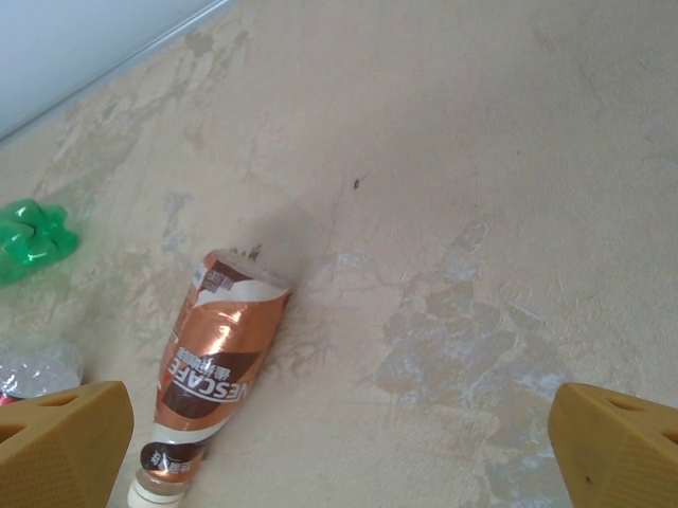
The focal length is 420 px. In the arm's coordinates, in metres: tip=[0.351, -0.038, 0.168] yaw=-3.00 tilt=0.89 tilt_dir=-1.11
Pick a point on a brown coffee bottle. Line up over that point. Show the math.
Brown coffee bottle: pixel (217, 360)
Spot straight below the gripper: (444, 406)
Offset right in the image ≈ -0.114 m
Offset up in the image ≈ 0.023 m
Image right, in the arm's axes = (cos(yaw), sin(yaw)) = (cos(-3.00), sin(-3.00)) = (-0.990, -0.141)
Image up, in the arm's axes = (-sin(yaw), cos(yaw)) = (0.141, -0.990)
Move = offset right × image right + offset up × image up = -0.114 × (-0.990, -0.141) + 0.023 × (0.141, -0.990) = (0.116, -0.007) m
New position = tip + move = (0.351, -0.038) + (0.116, -0.007) = (0.467, -0.045) m
Distance to move = √(0.116² + (-0.007)²) = 0.116 m
Lined up before moving (within 0.02 m)? 0.116 ≥ 0.02, so no
